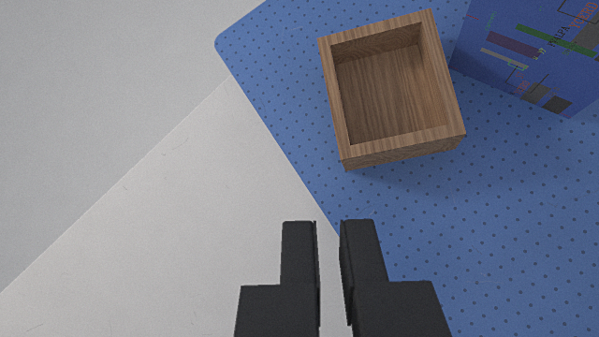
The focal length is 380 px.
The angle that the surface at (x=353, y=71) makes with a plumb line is 90 deg.
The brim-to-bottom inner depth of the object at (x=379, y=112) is 0.028 meters.
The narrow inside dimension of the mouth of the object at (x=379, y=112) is 0.058 meters.
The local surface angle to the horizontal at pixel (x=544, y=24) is 90 deg.
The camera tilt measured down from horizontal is 73 deg.
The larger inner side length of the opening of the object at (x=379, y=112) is 0.069 meters.
